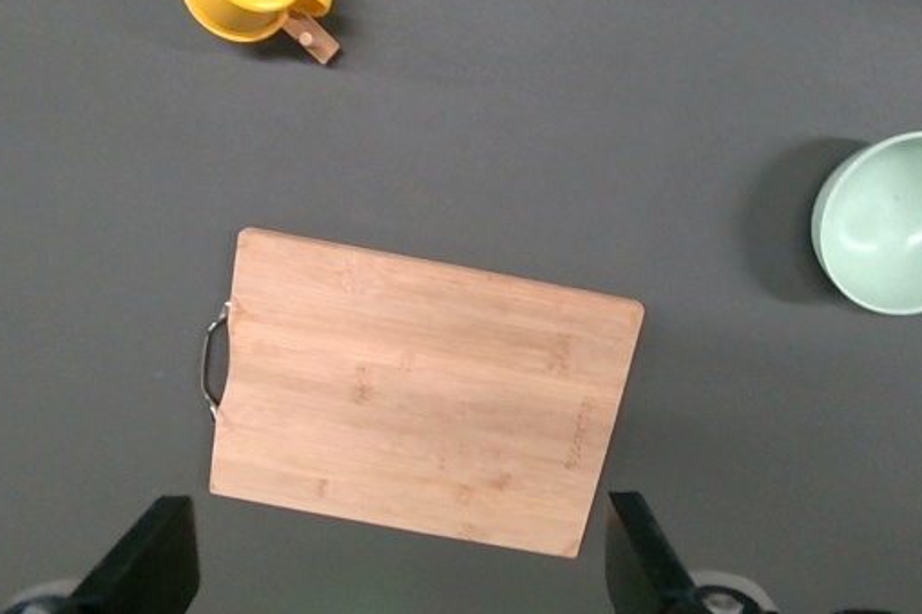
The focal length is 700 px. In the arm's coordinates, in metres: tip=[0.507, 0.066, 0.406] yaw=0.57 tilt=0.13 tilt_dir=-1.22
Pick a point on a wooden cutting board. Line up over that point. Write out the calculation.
Wooden cutting board: pixel (412, 393)
Going straight down, the gripper lands at: (448, 243)
Offset right in the image: about -0.032 m
Offset up in the image: about -0.124 m
Image right, in the arm's axes = (cos(yaw), sin(yaw)) = (cos(0.57), sin(0.57)) = (0.842, 0.540)
Image up, in the arm's axes = (-sin(yaw), cos(yaw)) = (-0.540, 0.842)
Move = offset right * image right + offset up * image up = -0.032 * (0.842, 0.540) + (-0.124) * (-0.540, 0.842) = (0.040, -0.122) m
Target = tip + move = (0.507, 0.066) + (0.040, -0.122) = (0.547, -0.056) m
Length of the move = sqrt(0.040^2 + (-0.122)^2) = 0.128 m
Lined up before the move (within 0.02 m)? 0.128 >= 0.02, so no
